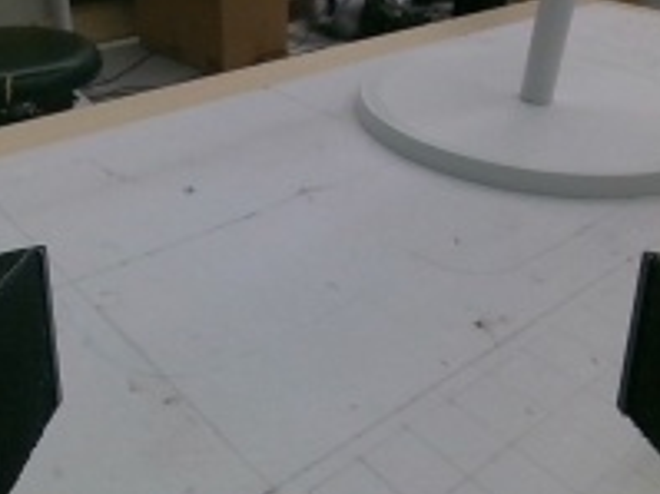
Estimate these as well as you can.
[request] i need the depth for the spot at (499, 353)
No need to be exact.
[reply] The depth is 25 centimetres.
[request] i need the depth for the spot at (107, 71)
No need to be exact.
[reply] The depth is 231 centimetres.
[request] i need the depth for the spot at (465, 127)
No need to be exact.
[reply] The depth is 40 centimetres.
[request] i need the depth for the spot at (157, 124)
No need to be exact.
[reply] The depth is 41 centimetres.
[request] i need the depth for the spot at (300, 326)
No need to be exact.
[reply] The depth is 26 centimetres.
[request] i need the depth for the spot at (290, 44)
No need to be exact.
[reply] The depth is 254 centimetres.
